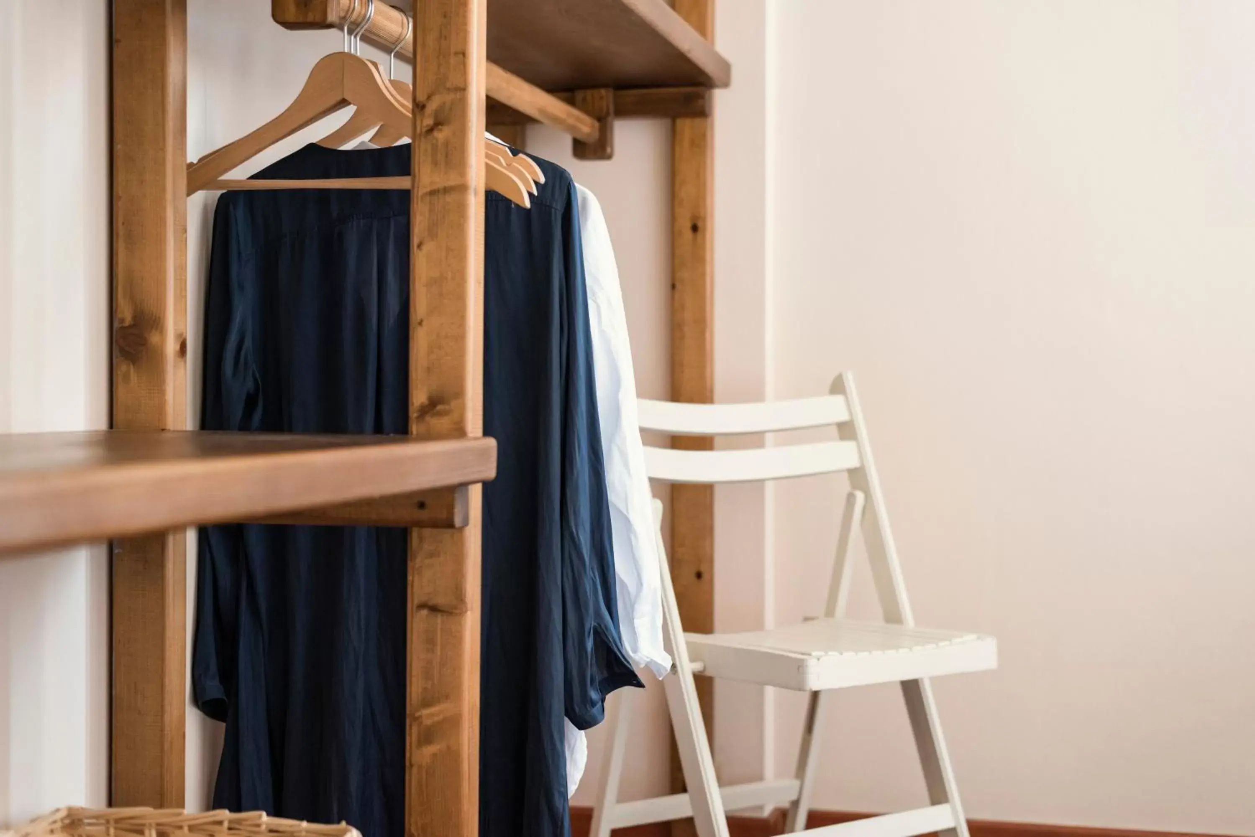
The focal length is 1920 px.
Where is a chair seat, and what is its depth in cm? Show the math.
Position in the image: (840, 654)
Opposite edges: (689, 657), (995, 651)
Apparent size = sqrt((995 - 689)^2 + (657 - 651)^2) = 306 px
Physical size: about 45.0 cm
Depth = focal length * physical size / apparent size = 1920 * 45.0 / 306 = 282.4 cm
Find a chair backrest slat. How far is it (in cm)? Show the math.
Position in the image: (743, 415)
Opposite edges: (640, 421), (849, 410)
Apparent size = sqrt((849 - 640)^2 + (421 - 410)^2) = 209 px
Physical size: about 34.4 cm
Depth = focal length * physical size / apparent size = 1920 * 34.4 / 209 = 316.0 cm
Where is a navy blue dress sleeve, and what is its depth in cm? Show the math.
Position in the image: (585, 506)
Opposite edges: (570, 186), (596, 724)
Apparent size = sqrt((596 - 570)^2 + (724 - 186)^2) = 539 px
Physical size: about 67.4 cm
Depth = focal length * physical size / apparent size = 1920 * 67.4 / 539 = 240.1 cm
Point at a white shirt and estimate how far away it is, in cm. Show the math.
Position in the image: (621, 470)
Opposite edges: (576, 786), (591, 193)
Apparent size = sqrt((591 - 576)^2 + (786 - 193)^2) = 593 px
Physical size: about 76.1 cm
Depth = focal length * physical size / apparent size = 1920 * 76.1 / 593 = 246.4 cm
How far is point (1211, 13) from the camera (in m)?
3.297
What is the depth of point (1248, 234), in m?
3.295
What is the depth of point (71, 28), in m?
2.113
